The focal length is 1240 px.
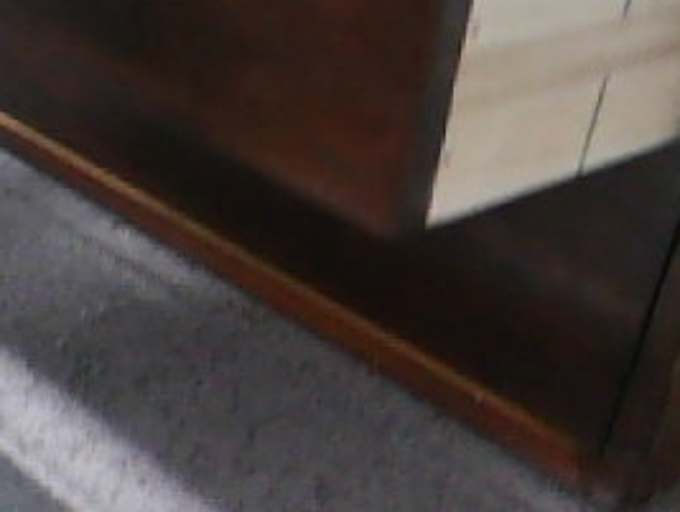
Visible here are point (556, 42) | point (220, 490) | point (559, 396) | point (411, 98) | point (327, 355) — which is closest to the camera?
point (411, 98)

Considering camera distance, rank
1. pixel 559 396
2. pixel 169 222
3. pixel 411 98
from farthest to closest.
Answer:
pixel 169 222 → pixel 559 396 → pixel 411 98

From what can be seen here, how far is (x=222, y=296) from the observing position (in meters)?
0.434

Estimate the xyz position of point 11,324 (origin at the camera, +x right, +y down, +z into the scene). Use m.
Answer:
(-0.104, 0.022, 0.397)

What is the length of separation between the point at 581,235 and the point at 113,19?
141 mm

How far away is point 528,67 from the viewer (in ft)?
0.787

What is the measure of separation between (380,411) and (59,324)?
108 millimetres

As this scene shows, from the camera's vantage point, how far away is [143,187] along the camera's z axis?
46.9 centimetres

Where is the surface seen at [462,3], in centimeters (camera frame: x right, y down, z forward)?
(2.1, -4.3, 21.7)

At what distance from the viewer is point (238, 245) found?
0.439 m

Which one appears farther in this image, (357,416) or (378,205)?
(357,416)

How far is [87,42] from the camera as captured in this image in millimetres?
280

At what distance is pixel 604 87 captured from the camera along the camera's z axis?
26.6 cm

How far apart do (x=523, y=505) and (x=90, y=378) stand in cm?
13.4

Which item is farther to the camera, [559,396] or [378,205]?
[559,396]

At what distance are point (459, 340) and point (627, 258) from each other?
6.6cm

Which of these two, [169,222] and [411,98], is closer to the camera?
[411,98]

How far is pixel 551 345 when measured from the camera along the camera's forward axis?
14.07 inches

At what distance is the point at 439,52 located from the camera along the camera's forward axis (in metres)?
0.218

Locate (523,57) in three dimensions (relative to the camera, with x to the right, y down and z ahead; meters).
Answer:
(0.035, -0.037, 0.238)

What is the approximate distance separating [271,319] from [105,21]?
0.169 meters

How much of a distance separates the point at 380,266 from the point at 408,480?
7.4 centimetres

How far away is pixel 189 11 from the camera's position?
255 millimetres
